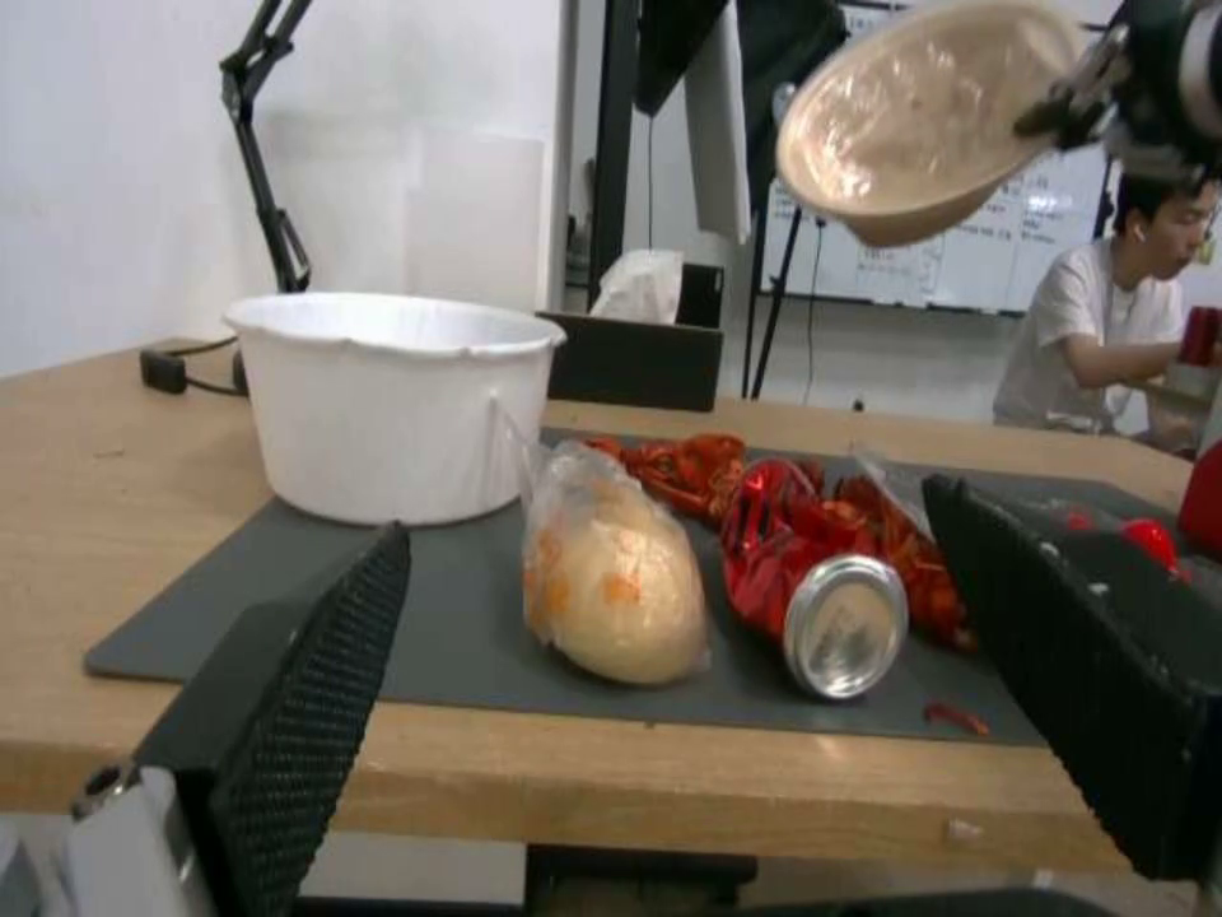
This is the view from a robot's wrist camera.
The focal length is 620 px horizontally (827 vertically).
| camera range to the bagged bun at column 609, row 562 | 25.7 centimeters |
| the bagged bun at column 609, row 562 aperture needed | 7.4 centimeters |
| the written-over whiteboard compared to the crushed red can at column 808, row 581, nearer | the crushed red can |
